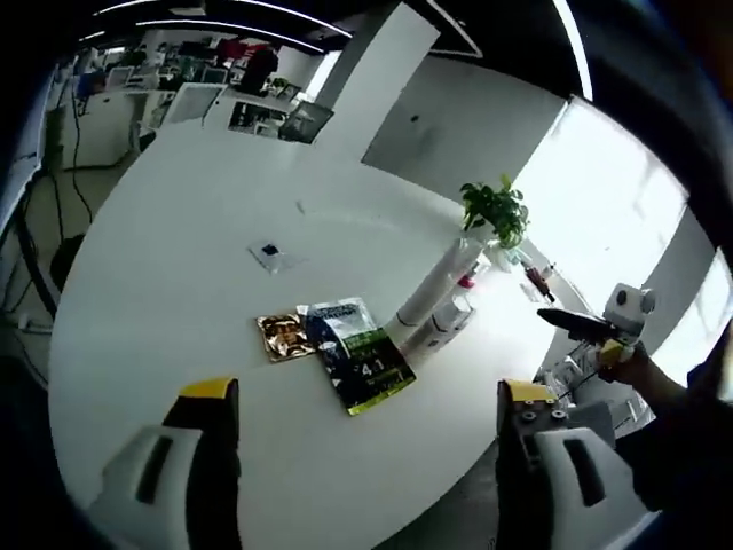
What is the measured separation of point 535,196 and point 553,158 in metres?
0.516

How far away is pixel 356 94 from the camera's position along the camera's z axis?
2252mm

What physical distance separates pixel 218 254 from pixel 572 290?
2.654m

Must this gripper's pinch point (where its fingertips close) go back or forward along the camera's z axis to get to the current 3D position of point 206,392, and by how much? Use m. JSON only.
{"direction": "back", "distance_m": 0.046}

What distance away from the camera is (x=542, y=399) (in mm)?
79

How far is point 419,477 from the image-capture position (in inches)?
8.17

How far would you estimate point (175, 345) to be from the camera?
18.9cm

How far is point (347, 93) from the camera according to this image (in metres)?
2.200

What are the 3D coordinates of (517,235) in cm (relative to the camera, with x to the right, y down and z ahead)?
(68.2, -18.7, 97.2)

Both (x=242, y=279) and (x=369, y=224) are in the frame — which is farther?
(x=369, y=224)

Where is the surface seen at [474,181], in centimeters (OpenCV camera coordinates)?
(122.3, -110.6, 251.3)

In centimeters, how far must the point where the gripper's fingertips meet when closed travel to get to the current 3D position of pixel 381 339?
22.1

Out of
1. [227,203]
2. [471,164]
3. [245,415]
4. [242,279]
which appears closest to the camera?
[245,415]

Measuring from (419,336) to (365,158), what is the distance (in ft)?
13.277

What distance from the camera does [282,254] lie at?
0.378 m

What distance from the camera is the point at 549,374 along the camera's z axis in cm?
133.5

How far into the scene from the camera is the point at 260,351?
24.5 cm

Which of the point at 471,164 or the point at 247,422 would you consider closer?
the point at 247,422

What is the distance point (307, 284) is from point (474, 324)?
38.9 centimetres

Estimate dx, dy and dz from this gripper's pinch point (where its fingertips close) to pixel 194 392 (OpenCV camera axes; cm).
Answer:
(-7.5, 0.1, -4.9)

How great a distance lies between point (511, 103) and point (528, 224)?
7.106ft

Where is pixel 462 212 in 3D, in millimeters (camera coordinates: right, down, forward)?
(644, -445, 1586)

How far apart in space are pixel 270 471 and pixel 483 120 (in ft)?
10.968

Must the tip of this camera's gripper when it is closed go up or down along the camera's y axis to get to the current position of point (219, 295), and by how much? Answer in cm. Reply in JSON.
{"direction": "up", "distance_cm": 2.6}

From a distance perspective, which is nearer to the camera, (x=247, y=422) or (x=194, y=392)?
(x=194, y=392)

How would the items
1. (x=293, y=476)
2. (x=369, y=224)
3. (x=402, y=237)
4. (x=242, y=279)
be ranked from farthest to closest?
(x=402, y=237) → (x=369, y=224) → (x=242, y=279) → (x=293, y=476)

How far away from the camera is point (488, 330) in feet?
1.749
